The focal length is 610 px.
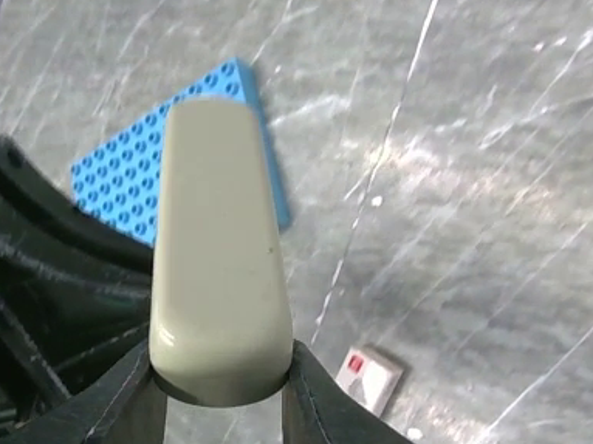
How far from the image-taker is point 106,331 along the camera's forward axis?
232mm

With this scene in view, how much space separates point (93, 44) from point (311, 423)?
54.8cm

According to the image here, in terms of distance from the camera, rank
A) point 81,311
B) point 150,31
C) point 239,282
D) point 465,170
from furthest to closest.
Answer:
point 150,31
point 465,170
point 81,311
point 239,282

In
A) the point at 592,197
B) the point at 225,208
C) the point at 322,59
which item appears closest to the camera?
the point at 225,208

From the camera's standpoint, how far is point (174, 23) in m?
0.510

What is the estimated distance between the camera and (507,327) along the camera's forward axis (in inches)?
13.26

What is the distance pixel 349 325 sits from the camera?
38.7 centimetres

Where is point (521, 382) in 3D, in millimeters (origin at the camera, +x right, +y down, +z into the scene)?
(119, 86, 328)

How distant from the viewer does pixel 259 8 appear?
46.4 centimetres

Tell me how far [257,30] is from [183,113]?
0.964ft

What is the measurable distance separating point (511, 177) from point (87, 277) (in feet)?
0.783

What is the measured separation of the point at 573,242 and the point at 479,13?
14.4 cm

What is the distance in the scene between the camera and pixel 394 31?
0.401 m

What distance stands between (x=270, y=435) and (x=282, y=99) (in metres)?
0.234

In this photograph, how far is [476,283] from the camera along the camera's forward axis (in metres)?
0.349

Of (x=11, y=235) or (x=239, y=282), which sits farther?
(x=11, y=235)

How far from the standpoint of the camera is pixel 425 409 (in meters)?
0.353

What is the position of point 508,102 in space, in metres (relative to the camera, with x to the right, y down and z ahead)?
(0.117, -0.065, 0.356)

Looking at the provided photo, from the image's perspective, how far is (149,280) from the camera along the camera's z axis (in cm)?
23.1

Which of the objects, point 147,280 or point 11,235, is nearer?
point 11,235

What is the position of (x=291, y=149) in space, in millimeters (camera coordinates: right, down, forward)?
(-4, -50, 430)

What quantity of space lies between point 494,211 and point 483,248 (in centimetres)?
2.1
